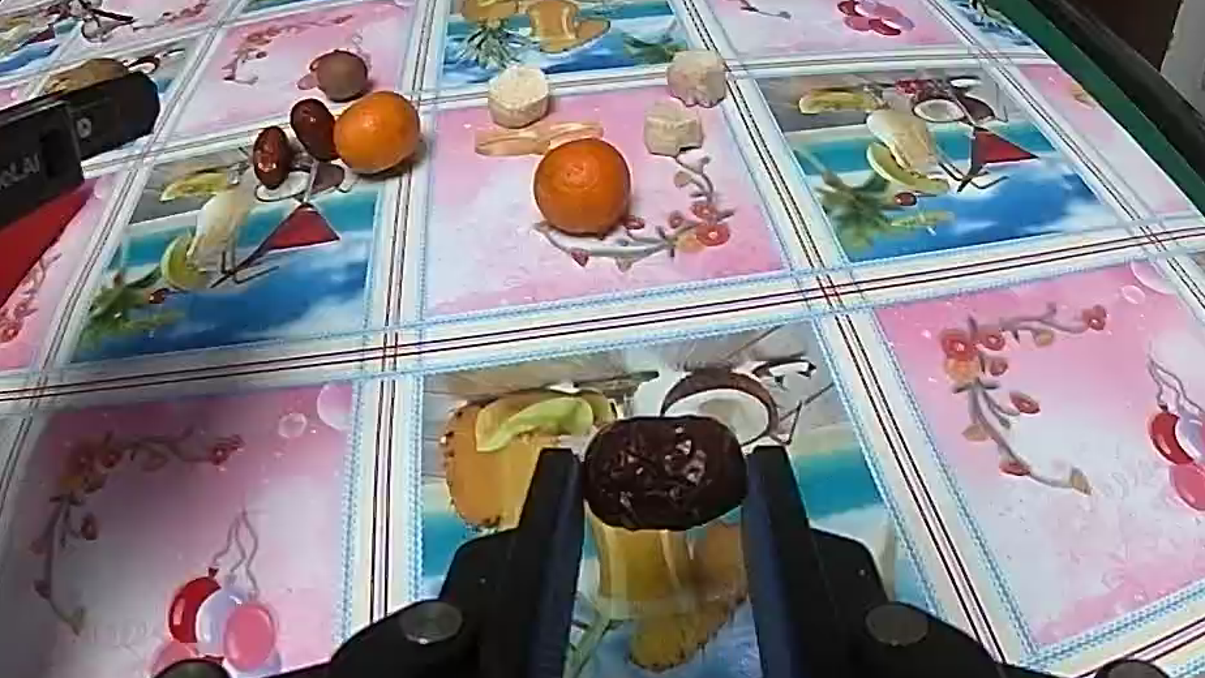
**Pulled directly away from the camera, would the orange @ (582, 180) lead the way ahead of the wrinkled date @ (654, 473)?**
yes

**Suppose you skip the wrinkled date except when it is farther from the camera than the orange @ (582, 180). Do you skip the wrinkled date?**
yes

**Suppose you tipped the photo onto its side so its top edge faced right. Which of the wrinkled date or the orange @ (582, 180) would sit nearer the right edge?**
the orange

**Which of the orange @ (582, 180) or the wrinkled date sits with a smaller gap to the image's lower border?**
the wrinkled date

